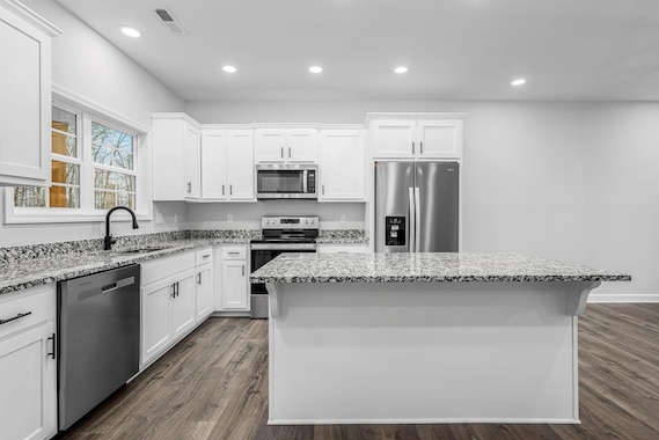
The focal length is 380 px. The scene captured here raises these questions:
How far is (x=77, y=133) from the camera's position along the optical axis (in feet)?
10.2

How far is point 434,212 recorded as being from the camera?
409 cm

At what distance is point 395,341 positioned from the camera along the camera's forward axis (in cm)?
215

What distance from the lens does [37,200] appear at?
8.79 feet

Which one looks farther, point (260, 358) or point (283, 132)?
point (283, 132)

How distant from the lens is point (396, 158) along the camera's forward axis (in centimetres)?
420

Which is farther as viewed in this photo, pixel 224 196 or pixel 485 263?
pixel 224 196

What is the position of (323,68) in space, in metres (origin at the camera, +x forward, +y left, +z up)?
(3.88, 0.06, 1.55)

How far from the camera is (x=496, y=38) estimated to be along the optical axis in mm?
3233

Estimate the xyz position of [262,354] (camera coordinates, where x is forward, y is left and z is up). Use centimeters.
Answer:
(324, 57, -115)

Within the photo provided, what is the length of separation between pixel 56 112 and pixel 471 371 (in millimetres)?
3432

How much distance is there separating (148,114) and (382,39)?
2552 millimetres

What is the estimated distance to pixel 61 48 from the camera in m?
2.78

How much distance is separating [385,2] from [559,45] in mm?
1786

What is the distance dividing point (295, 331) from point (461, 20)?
261cm

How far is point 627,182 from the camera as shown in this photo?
4957 millimetres

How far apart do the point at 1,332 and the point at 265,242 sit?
9.09ft

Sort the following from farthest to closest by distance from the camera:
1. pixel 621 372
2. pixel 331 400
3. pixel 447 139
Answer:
1. pixel 447 139
2. pixel 621 372
3. pixel 331 400

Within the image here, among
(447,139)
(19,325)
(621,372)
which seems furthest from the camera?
(447,139)

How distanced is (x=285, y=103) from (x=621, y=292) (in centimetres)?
504

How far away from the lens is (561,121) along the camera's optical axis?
494 cm

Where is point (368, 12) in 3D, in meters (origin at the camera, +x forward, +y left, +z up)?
(2.82, -0.29, 1.55)

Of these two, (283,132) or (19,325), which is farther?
(283,132)
